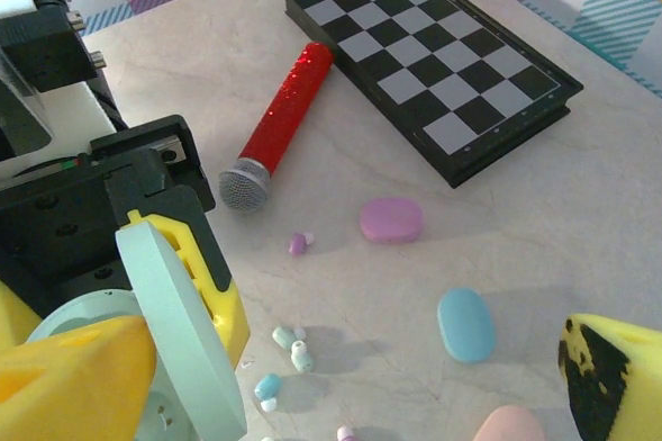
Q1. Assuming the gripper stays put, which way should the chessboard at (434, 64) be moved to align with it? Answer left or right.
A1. Left

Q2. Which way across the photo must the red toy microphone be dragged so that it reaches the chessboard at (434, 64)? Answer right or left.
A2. Right

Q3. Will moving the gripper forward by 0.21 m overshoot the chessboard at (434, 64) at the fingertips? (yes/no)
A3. No

